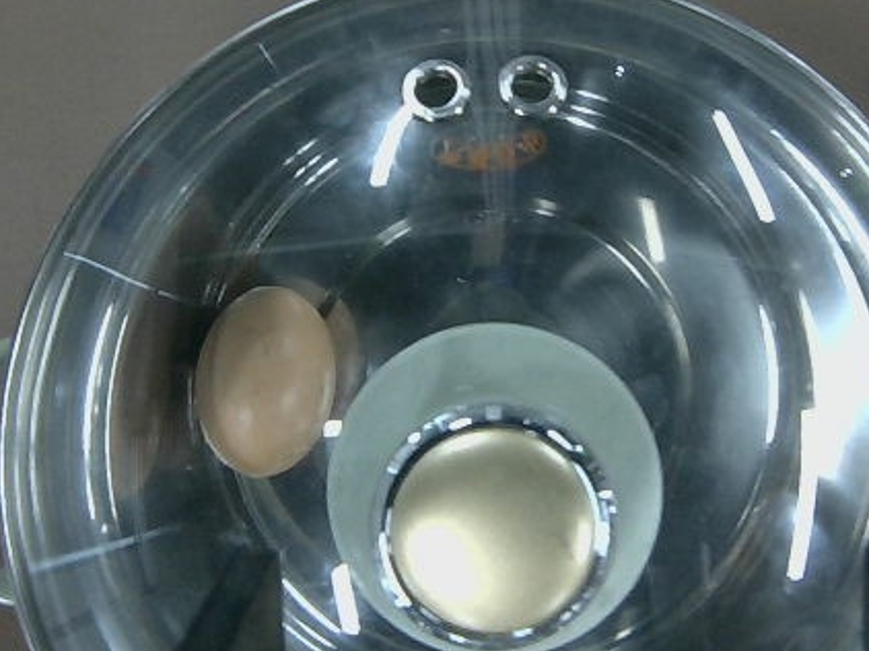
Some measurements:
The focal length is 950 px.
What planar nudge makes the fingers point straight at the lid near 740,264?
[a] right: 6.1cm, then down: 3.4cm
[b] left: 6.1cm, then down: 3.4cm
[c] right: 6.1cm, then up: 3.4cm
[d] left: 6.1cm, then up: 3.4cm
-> [c]
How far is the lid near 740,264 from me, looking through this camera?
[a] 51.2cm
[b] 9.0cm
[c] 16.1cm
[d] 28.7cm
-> [d]
